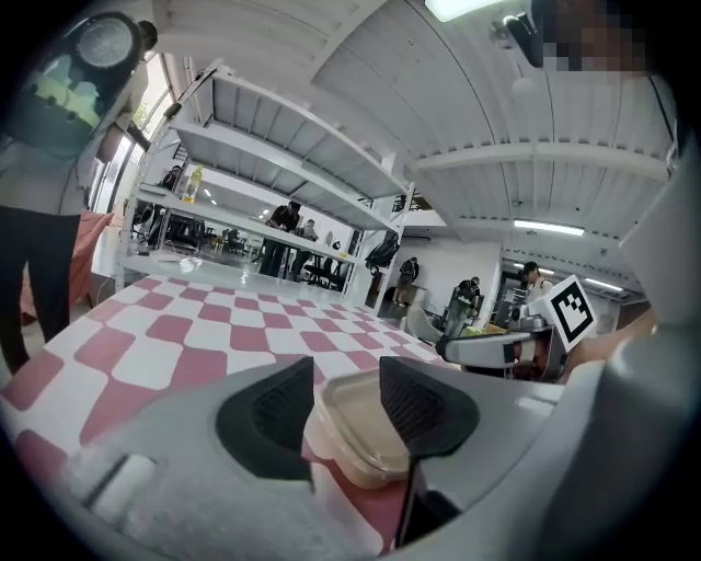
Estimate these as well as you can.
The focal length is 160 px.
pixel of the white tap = Not in this picture.
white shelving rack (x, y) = (274, 164)
